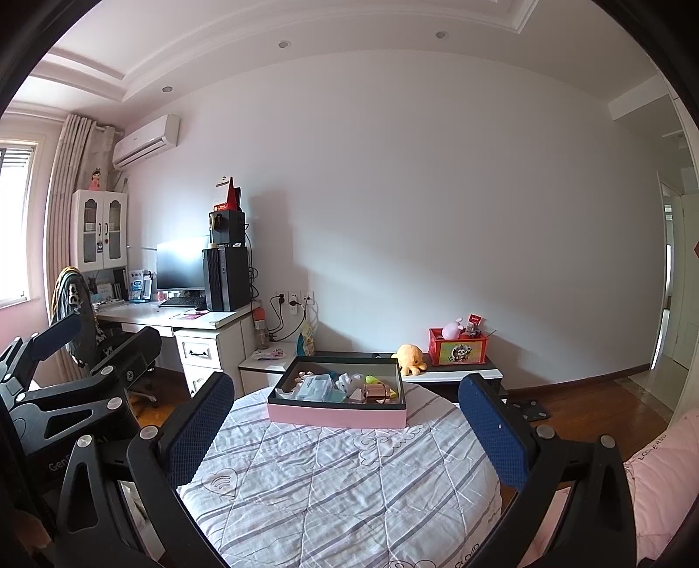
What's the range from the camera to the striped quilt located at (x=332, y=490)?

0.33 m

The spot at pixel (x=189, y=288) is how far from the camera?

1.62 m

What depth does the camera see the spot at pixel (x=129, y=188) at?

1.77 m

I want to know how far the spot at pixel (x=198, y=344) is from the camera.

1.24 m

